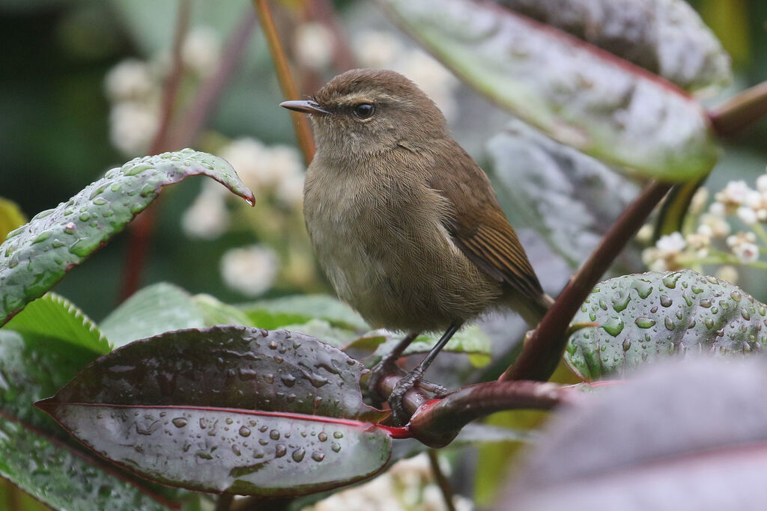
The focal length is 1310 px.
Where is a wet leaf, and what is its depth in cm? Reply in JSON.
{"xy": [231, 447], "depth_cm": 31.8}
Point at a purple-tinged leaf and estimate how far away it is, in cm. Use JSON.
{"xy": [227, 411], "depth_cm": 32.4}
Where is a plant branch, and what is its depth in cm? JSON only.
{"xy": [578, 291], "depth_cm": 32.2}
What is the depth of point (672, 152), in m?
0.300
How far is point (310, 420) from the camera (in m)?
0.324
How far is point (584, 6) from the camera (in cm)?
32.3
